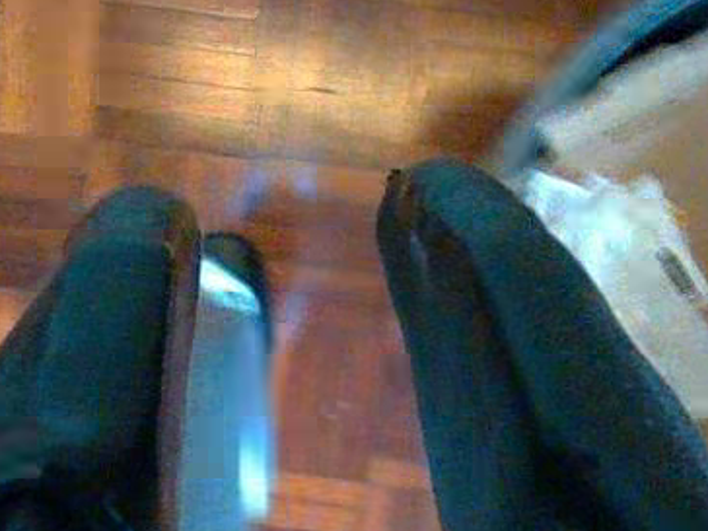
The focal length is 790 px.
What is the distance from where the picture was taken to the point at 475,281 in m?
0.07

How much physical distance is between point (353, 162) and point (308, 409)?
210mm

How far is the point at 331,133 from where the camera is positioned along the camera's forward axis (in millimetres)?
630

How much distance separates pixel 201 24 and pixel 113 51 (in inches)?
2.82

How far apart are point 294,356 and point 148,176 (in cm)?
19.0

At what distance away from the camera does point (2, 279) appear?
62.9cm

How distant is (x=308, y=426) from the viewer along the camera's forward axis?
2.194ft

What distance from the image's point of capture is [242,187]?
0.63m

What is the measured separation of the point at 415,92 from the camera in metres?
0.63

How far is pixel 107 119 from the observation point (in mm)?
617

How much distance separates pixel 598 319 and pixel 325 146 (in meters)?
0.57

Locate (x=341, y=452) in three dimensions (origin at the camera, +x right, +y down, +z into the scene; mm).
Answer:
(-11, 161, 674)

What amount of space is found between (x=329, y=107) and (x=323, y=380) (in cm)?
22.3

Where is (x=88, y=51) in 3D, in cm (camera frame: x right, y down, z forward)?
(-20.7, -16.6, 60.7)

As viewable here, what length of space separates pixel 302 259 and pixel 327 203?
50 millimetres

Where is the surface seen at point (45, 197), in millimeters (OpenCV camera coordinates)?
(-249, -55, 622)

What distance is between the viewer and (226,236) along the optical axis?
620 mm

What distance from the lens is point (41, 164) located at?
0.62m
